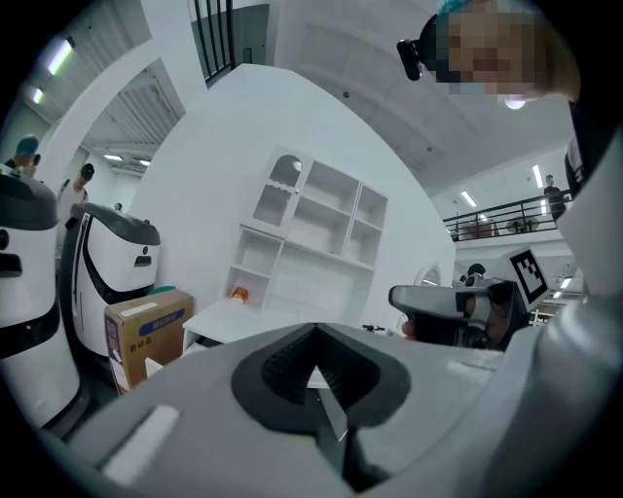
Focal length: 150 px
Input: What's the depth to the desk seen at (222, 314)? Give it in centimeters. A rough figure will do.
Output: Its depth is about 64 cm.
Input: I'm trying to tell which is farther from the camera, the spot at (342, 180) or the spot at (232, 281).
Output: The spot at (342, 180) is the farther one.
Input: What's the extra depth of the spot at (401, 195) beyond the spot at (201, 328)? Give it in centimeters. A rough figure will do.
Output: About 99 cm.
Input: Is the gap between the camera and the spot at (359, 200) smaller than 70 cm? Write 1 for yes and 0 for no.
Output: 0
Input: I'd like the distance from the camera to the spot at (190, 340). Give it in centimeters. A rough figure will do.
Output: The depth is 46 cm.
